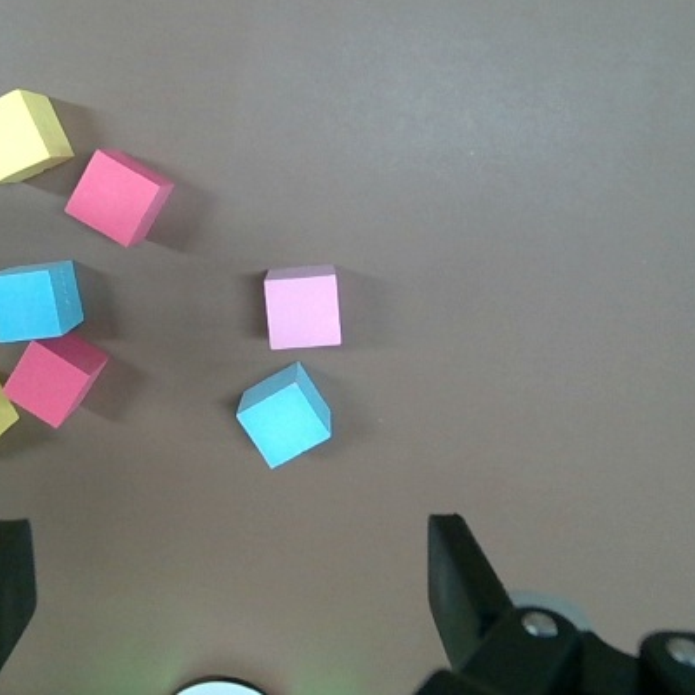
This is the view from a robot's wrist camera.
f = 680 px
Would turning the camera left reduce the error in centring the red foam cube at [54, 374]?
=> yes
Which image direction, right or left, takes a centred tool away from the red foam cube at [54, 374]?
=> right
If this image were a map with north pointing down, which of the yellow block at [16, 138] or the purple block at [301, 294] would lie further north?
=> the purple block
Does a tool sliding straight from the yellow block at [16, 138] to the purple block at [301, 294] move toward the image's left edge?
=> no
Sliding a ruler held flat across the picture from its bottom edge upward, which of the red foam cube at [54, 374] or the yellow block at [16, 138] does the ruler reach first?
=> the red foam cube
